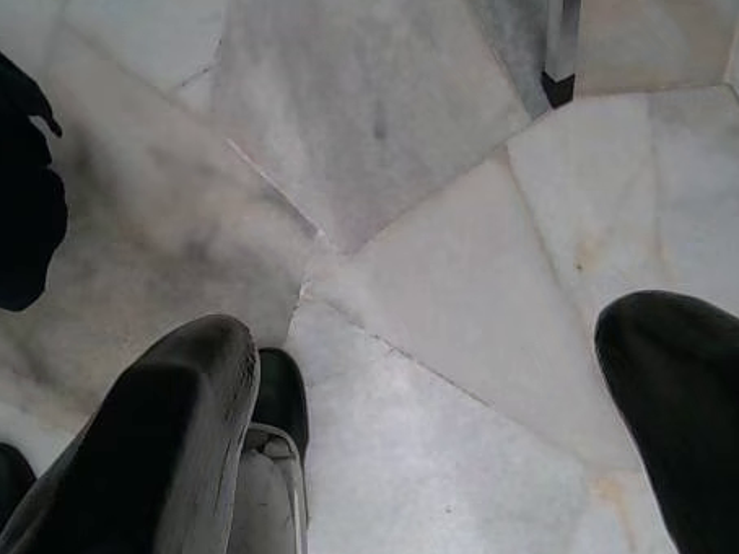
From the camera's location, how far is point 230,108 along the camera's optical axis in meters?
0.660

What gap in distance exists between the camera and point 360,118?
666 millimetres

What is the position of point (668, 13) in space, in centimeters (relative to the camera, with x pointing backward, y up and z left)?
(-69.4, 26.9, -30.5)

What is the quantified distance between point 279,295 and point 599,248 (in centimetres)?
32.5

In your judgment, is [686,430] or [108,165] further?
[108,165]

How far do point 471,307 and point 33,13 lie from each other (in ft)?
1.772

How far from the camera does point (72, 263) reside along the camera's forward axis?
639 millimetres

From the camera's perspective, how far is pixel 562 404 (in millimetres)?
659

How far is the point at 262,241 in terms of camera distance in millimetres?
652

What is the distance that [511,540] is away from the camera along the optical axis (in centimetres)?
64.7

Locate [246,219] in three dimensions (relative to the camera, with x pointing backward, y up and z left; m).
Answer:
(-0.653, 0.058, 0.123)

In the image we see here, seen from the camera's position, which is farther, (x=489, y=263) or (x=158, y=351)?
(x=489, y=263)

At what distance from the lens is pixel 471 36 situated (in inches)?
26.68

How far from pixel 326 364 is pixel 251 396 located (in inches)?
21.55

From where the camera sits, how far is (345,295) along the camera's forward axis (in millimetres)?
653

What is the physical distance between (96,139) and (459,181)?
370 mm

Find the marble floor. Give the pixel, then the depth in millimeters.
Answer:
(407, 116), 669 millimeters
